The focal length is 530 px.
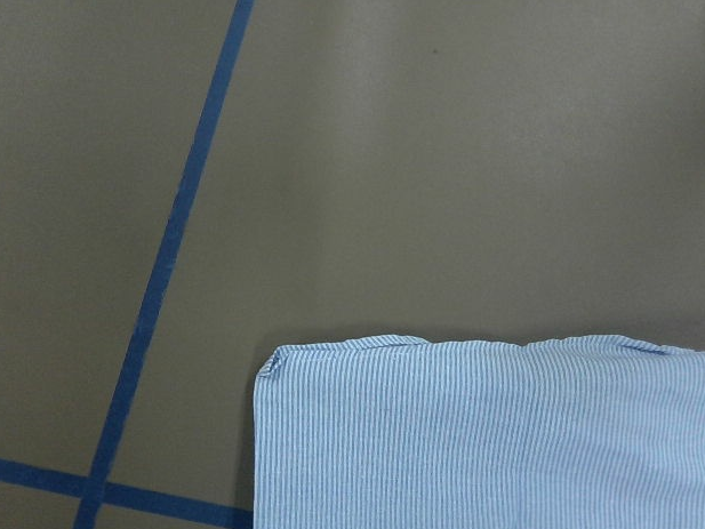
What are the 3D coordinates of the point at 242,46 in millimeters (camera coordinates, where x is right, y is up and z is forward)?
(-65, 130, 318)

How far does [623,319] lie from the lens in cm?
31.0

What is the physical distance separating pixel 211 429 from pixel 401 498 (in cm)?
10.1

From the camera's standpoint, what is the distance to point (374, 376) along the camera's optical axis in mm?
270

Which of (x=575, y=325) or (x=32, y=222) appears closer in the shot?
(x=32, y=222)

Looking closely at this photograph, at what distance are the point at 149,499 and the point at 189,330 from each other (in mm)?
84

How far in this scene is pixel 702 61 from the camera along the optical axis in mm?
357

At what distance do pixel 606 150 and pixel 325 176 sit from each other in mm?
178

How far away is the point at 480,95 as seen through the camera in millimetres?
331

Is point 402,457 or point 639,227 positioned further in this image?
point 639,227

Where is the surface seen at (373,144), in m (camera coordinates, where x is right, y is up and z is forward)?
(0.012, 0.071, 0.313)

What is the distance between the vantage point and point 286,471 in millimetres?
259

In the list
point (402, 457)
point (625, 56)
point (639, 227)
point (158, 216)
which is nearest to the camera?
point (402, 457)

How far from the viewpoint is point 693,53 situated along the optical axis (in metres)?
0.358

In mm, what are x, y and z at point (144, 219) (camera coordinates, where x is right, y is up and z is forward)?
(-113, 24, 288)

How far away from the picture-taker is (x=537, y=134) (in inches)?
12.99

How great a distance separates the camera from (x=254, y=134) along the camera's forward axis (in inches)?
12.05

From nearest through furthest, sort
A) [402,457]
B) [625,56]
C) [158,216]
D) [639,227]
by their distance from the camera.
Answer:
[402,457] < [158,216] < [639,227] < [625,56]

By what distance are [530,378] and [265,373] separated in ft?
0.445

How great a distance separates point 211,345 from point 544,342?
0.178 m

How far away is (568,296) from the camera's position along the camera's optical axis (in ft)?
1.013

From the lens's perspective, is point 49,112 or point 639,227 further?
point 639,227

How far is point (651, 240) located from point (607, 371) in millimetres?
97
